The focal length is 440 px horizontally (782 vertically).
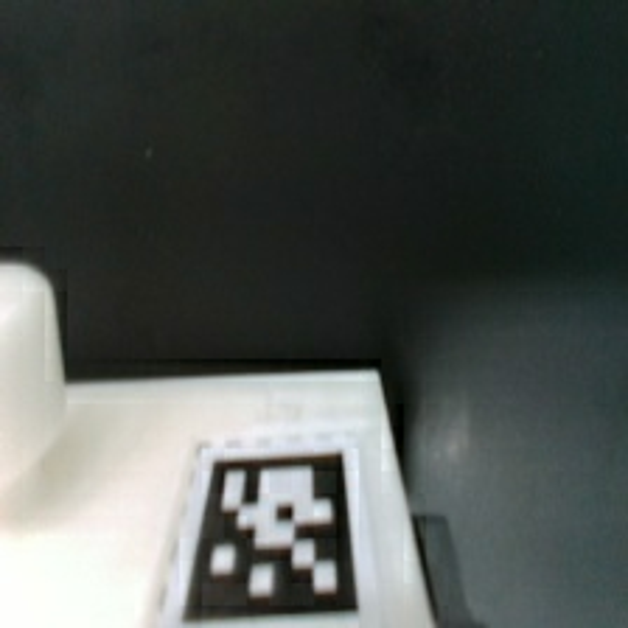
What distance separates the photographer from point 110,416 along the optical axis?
0.270 feet

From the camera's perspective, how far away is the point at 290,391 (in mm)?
84

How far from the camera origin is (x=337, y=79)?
0.250ft

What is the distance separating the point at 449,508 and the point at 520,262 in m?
0.032

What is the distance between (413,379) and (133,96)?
59mm

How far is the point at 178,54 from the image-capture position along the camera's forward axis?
75mm

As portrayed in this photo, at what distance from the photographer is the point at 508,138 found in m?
0.078

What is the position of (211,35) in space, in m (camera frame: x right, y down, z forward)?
(-0.018, -0.026, 0.075)

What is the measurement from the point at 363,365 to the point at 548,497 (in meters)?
0.043

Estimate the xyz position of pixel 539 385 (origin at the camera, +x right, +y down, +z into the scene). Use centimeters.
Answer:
(4.4, 0.8, 8.8)

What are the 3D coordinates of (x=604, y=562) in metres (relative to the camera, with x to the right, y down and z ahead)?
(0.062, 0.031, 0.096)

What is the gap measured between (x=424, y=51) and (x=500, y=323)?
0.033 m

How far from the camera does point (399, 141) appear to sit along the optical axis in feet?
0.256

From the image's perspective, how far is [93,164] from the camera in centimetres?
7.8

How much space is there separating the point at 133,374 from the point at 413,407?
5.5cm

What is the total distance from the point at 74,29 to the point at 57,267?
0.080 feet

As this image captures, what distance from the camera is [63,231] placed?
0.264 ft

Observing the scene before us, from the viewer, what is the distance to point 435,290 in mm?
83
